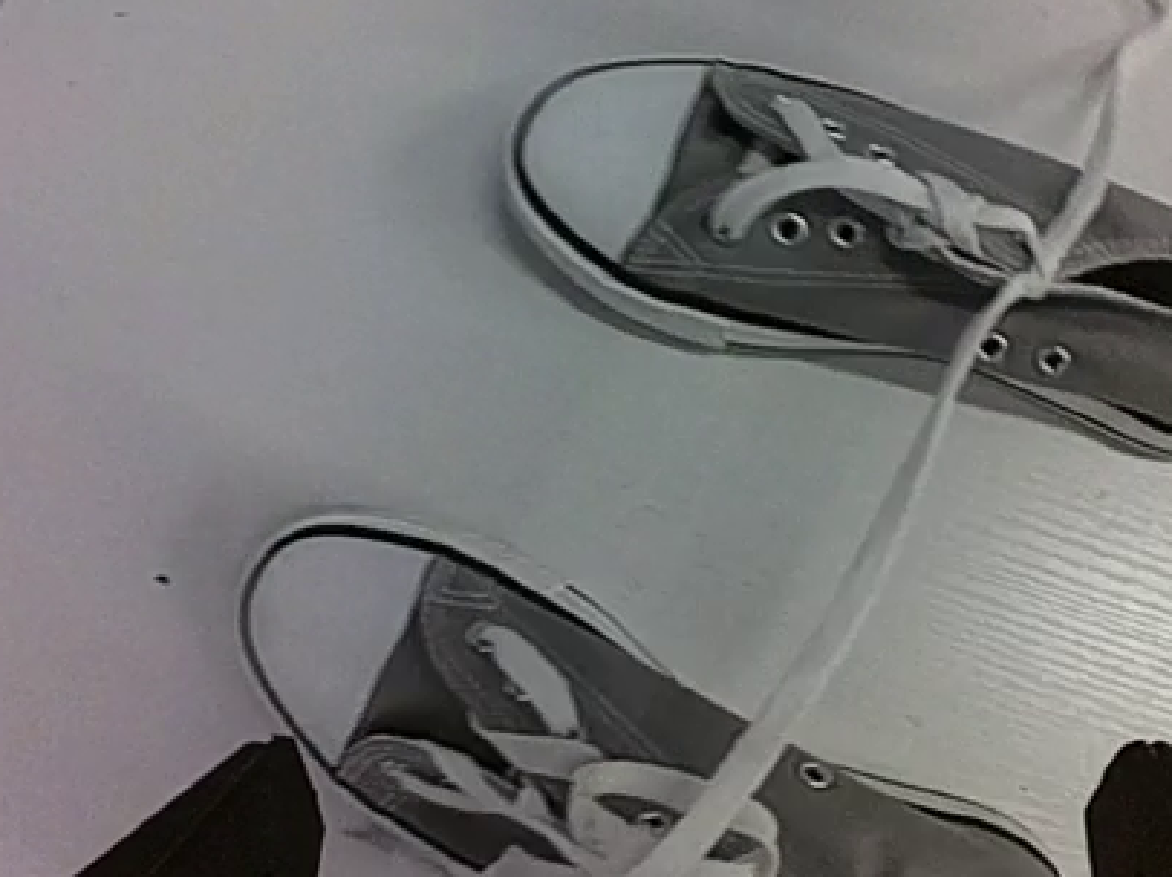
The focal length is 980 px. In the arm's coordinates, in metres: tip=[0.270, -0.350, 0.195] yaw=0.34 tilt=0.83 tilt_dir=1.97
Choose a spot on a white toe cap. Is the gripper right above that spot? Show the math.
White toe cap: pixel (598, 148)
Where the gripper would land: (760, 740)
Gap right in the picture ~ -0.045 m
Gap up in the picture ~ 0.161 m
Picture right, in the arm's axes = (cos(yaw), sin(yaw)) = (cos(0.34), sin(0.34)) = (0.943, 0.333)
Picture up, in the arm's axes = (-sin(yaw), cos(yaw)) = (-0.333, 0.943)
Move = gap right * picture right + gap up * picture up = -0.045 * (0.943, 0.333) + 0.161 * (-0.333, 0.943) = (-0.096, 0.137) m
New position = tip + move = (0.270, -0.350) + (-0.096, 0.137) = (0.174, -0.213) m
Distance to move = sqrt((-0.096)**2 + 0.137**2) = 0.167 m
Lined up (within 0.02 m)? 0.167 >= 0.02, so no
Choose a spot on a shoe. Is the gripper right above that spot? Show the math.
Shoe: pixel (483, 711)
Where the gripper would land: (760, 740)
Gap right in the picture ~ -0.069 m
Gap up in the picture ~ 0.005 m
Picture right, in the arm's axes = (cos(yaw), sin(yaw)) = (cos(0.34), sin(0.34)) = (0.943, 0.333)
Picture up, in the arm's axes = (-sin(yaw), cos(yaw)) = (-0.333, 0.943)
Move = gap right * picture right + gap up * picture up = -0.069 * (0.943, 0.333) + 0.005 * (-0.333, 0.943) = (-0.067, -0.018) m
New position = tip + move = (0.270, -0.350) + (-0.067, -0.018) = (0.203, -0.368) m
Distance to move = sqrt((-0.067)**2 + (-0.018)**2) = 0.069 m
Lined up (within 0.02 m)? 0.069 >= 0.02, so no
